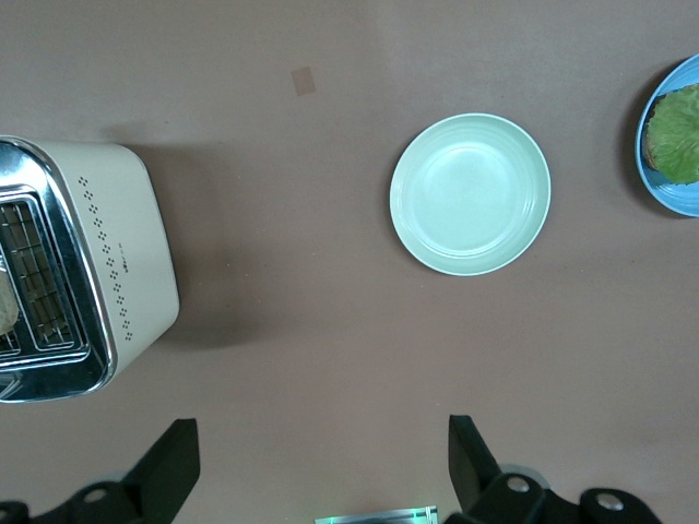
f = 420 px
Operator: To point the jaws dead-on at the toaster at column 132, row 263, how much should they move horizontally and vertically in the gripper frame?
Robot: left: 22.5 centimeters, up: 4.0 centimeters
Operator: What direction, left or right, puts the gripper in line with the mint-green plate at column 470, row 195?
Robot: right
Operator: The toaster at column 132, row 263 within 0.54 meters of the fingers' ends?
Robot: yes
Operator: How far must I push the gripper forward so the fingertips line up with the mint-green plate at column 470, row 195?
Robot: ~38.5 centimeters
